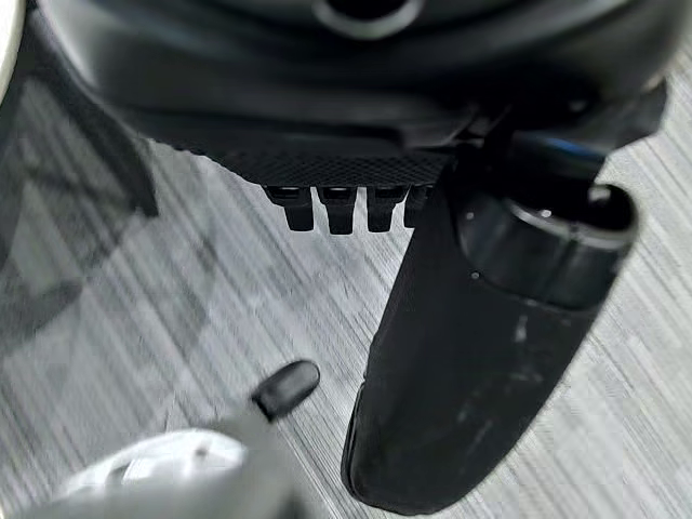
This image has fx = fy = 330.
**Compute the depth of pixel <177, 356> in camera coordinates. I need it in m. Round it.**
0.56 m

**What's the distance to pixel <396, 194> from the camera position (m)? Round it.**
0.12 m

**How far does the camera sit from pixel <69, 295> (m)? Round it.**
0.55 m

